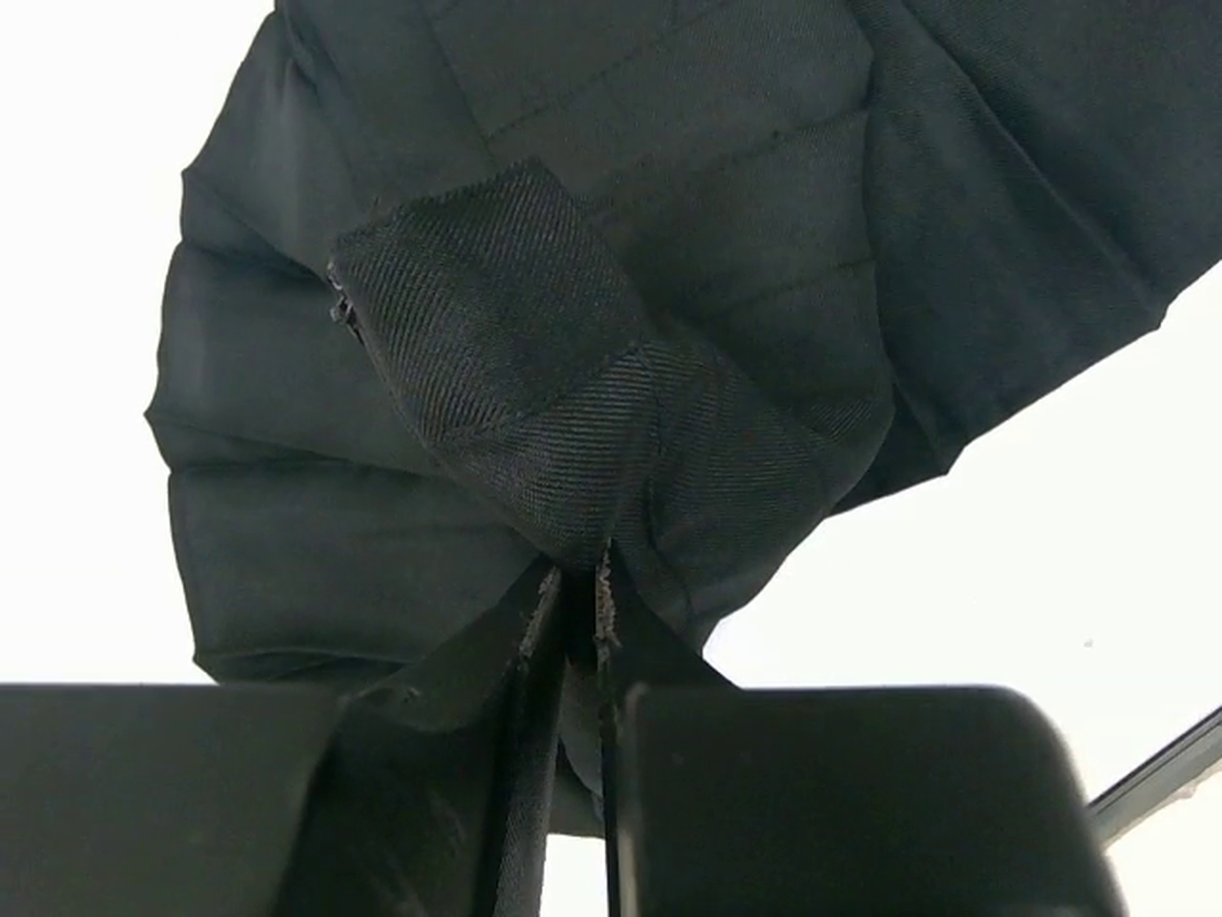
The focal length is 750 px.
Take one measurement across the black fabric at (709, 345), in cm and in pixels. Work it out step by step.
Actual span ≈ 31.5 cm
Endpoints: (161, 345), (1123, 345)
Span in pixels = 1123 - 161 = 962 px
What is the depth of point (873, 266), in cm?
22.3
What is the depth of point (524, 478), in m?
0.135
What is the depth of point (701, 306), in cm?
21.8
